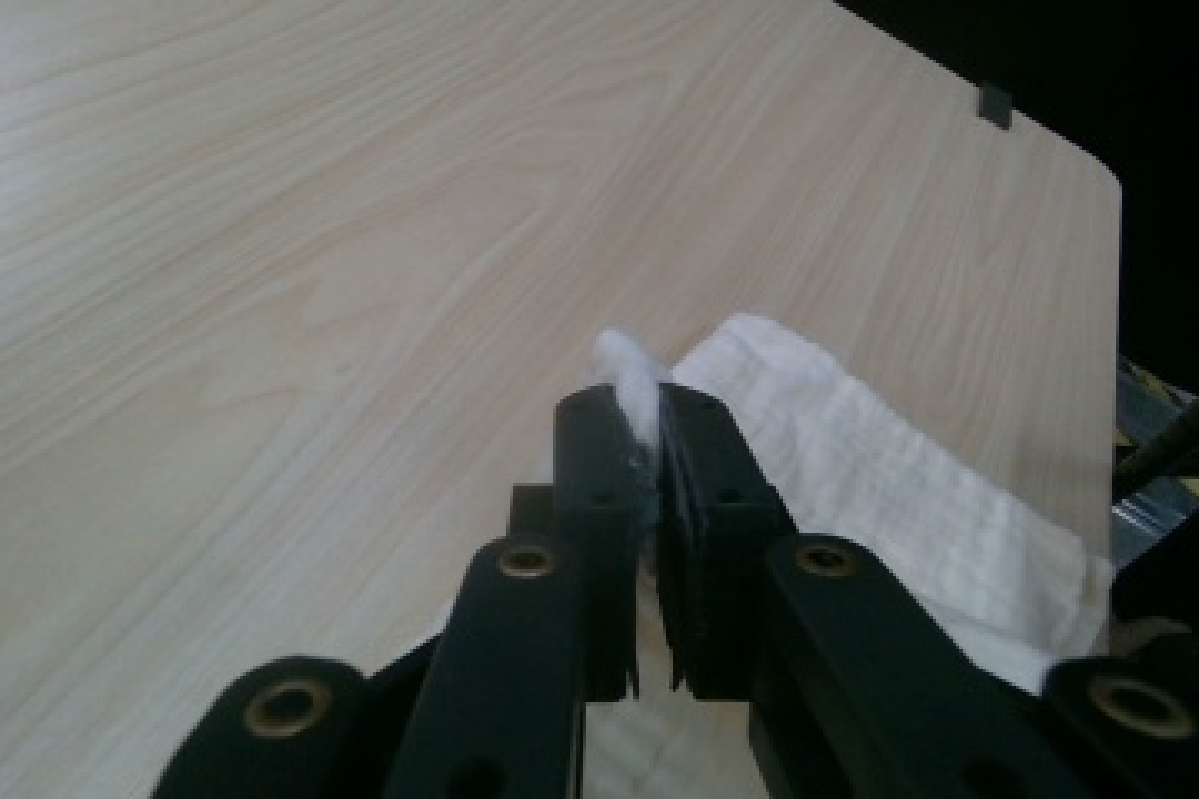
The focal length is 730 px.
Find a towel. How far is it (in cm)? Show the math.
Position in the image: (894, 484)
Edges: (682, 360), (1094, 636)
Apparent size = √((1094 - 682)² + (636 - 360)²) = 496 px
Real size ≈ 15.5 cm
Depth = focal length × real size / apparent size = 730 × 15.5 / 496 = 22.8 cm
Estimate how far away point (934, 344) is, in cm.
28.3
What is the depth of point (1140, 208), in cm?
112.0
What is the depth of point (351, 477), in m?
0.181
